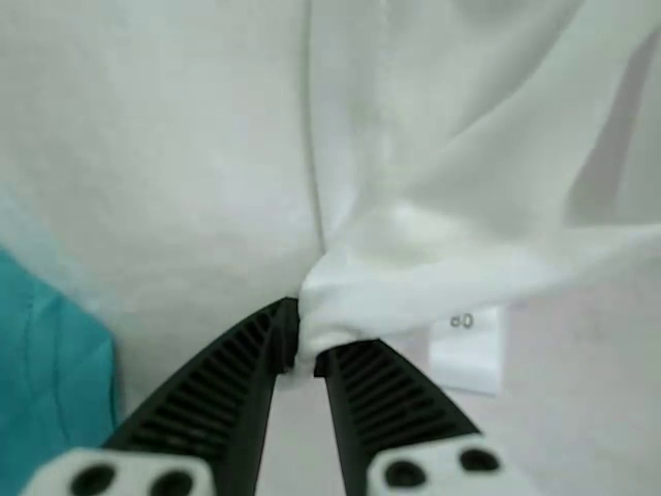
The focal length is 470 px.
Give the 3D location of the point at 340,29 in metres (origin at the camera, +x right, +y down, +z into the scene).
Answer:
(0.002, -0.049, 0.105)

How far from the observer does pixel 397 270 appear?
120mm

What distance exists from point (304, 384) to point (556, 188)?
83 mm

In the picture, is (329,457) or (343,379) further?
(329,457)

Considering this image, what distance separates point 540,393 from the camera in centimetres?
12.3

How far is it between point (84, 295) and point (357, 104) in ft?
0.289

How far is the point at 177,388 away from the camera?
9.2cm

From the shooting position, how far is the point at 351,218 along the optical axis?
0.117m

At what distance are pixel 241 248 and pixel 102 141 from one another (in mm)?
42

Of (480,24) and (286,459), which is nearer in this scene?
(480,24)

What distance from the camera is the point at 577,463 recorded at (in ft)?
0.418

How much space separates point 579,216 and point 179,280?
104 mm

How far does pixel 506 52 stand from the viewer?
4.29 inches

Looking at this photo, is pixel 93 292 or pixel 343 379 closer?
pixel 343 379

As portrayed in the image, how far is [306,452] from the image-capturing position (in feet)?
0.438

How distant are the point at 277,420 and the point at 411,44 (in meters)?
0.103

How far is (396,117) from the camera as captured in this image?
4.38 inches

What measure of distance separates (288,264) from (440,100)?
0.054m

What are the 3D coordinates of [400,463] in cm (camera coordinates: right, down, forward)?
(1.1, 3.4, 7.5)

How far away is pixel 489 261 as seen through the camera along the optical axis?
120 millimetres

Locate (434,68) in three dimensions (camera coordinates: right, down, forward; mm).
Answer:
(24, -42, 109)
